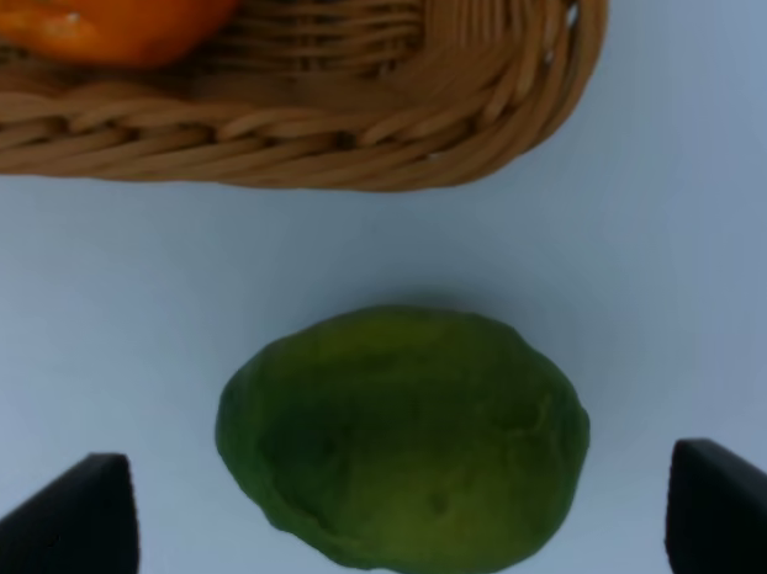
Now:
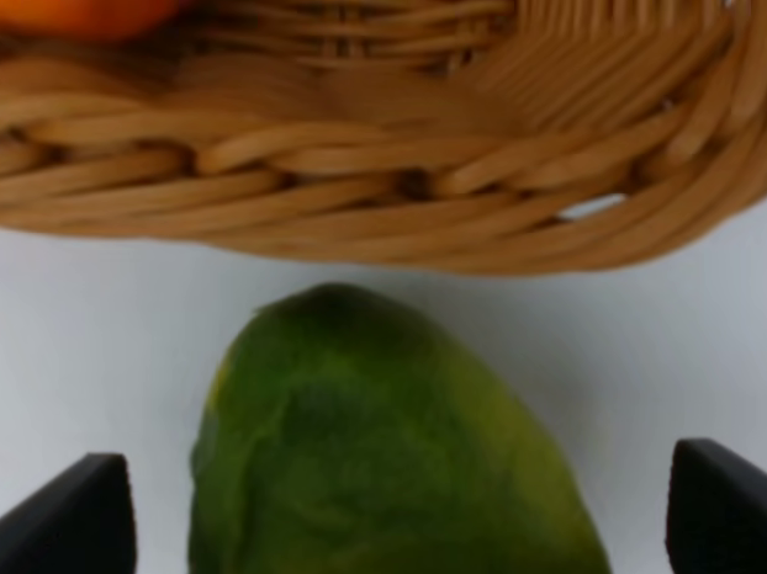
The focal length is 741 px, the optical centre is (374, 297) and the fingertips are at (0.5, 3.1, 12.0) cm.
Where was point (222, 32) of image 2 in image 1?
[225, 58]
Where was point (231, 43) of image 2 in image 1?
[230, 66]
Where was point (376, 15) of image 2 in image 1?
[328, 40]
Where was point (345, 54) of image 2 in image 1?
[308, 69]
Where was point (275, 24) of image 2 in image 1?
[260, 50]
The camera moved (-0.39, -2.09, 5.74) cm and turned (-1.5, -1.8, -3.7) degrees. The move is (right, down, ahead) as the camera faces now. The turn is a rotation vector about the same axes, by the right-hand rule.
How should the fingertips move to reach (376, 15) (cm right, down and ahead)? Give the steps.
Match in image 1: (328, 40)
Lens distortion: small
Corrected for the turn = (328, 40) rotated by (1.5, 1.8, 3.7) degrees = (368, 17)
Parallax in x = 368 − 376 = -8 px, too small to triangulate
Depth ≈ 13.3 cm
Right of the camera = (x − centre x) × depth ÷ focal length = (376 − 374) × 13.3 ÷ 741 = 0.0 cm
Down from the camera = (y − centre y) × depth ÷ focal length = (15 − 297) × 13.3 ÷ 741 = -5.1 cm
From the fingertips = (right, down, depth) − fingertips = (0.0, -5.1, 13.3) − (0.5, 3.1, 12.0) = (-0.5, -8.2, 1.3) cm
Between the fingers? no
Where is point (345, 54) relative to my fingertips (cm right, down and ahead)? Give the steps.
Match in image 1: (308, 69)
Lens distortion: small
Corrected for the turn = (308, 69) rotated by (1.5, 1.8, 3.7) degrees = (346, 45)
Parallax in y = 45 − 54 = -9 px, too small to triangulate
Depth ≈ 13.4 cm
Right of the camera = (x − centre x) × depth ÷ focal length = (345 − 374) × 13.4 ÷ 741 = -0.5 cm
Down from the camera = (y − centre y) × depth ÷ focal length = (54 − 297) × 13.4 ÷ 741 = -4.4 cm
From the fingertips = (right, down, depth) − fingertips = (-0.5, -4.4, 13.4) − (0.5, 3.1, 12.0) = (-1.0, -7.5, 1.4) cm
Between the fingers? no
